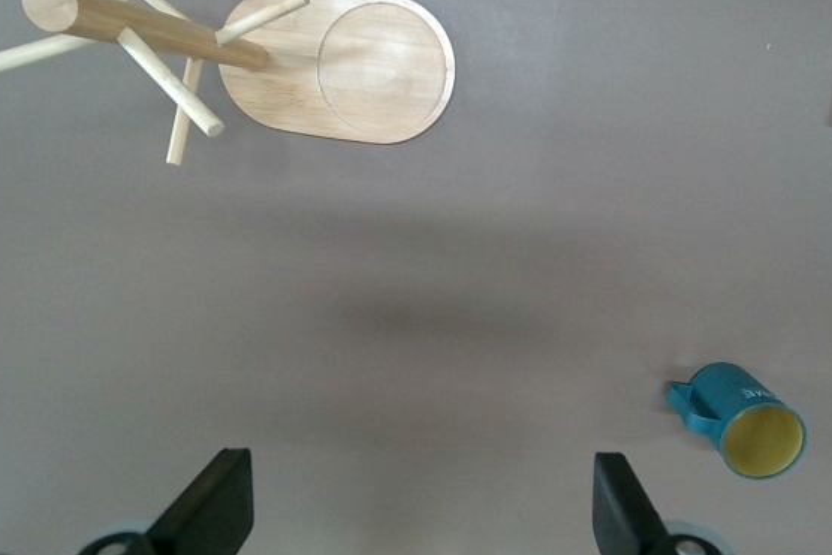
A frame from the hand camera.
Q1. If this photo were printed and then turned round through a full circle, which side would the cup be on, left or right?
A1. right

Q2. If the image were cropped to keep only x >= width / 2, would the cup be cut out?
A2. no

